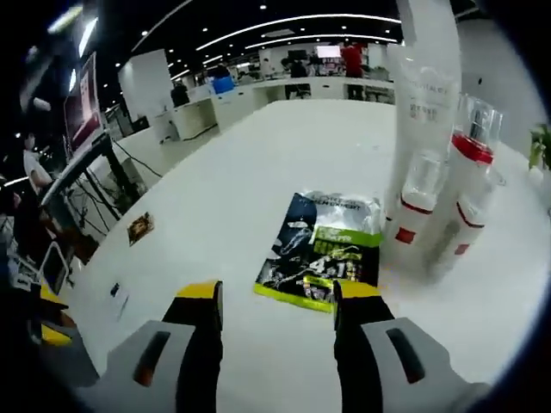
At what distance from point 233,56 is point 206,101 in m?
2.50

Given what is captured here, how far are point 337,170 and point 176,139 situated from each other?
4.22 metres

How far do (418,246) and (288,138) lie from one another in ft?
1.26

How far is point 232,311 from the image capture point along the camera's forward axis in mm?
150

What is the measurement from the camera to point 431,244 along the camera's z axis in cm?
11.4

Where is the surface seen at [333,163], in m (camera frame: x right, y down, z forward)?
(0.101, -0.071, 0.312)

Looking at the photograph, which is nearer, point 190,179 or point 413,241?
point 413,241

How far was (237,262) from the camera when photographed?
0.634 feet

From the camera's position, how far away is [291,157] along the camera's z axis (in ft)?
1.15

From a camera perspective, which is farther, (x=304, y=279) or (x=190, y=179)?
(x=190, y=179)

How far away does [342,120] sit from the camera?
497 mm

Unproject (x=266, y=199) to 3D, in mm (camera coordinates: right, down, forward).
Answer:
(-16, -6, 268)

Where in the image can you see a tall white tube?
(426,95)

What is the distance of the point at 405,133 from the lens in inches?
4.04

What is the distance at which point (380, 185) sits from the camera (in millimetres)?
249

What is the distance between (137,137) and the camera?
52.77 inches

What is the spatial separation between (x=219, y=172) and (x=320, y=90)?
2.00 m

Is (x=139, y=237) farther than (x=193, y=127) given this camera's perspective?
No
